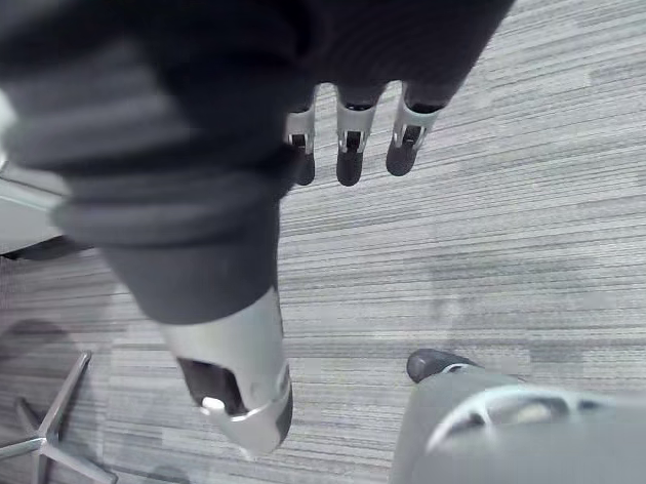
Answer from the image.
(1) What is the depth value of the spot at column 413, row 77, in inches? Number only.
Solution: 3.1
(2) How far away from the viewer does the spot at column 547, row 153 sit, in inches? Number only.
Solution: 22.0
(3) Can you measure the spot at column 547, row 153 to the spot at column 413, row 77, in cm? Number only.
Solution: 61.3
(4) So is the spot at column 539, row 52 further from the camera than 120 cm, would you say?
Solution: no
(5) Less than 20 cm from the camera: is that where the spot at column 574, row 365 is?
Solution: no
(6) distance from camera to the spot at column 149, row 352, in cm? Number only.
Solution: 75.7
